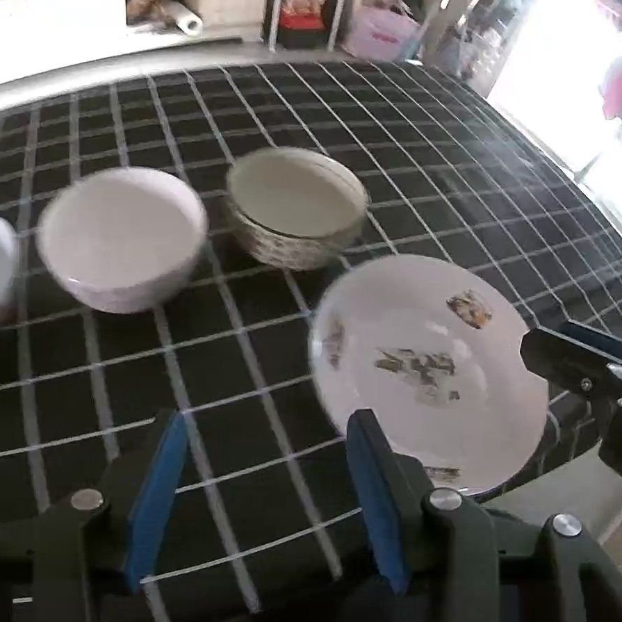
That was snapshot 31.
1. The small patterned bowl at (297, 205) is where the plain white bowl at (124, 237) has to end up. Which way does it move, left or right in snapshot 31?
Right
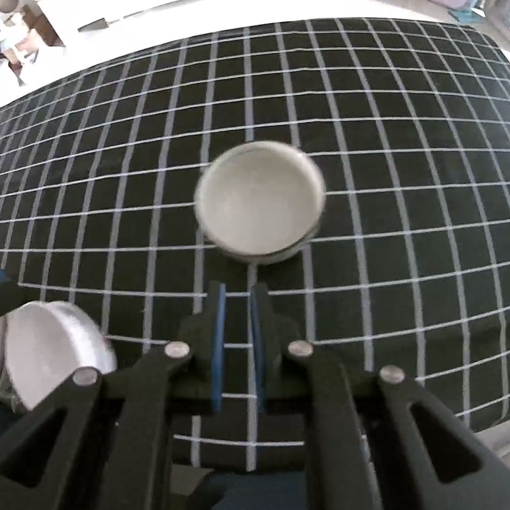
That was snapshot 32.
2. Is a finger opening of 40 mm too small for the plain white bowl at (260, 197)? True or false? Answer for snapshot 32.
True
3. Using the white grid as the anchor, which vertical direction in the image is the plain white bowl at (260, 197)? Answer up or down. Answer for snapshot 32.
Down
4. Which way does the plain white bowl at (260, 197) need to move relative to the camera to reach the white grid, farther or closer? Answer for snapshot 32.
Farther
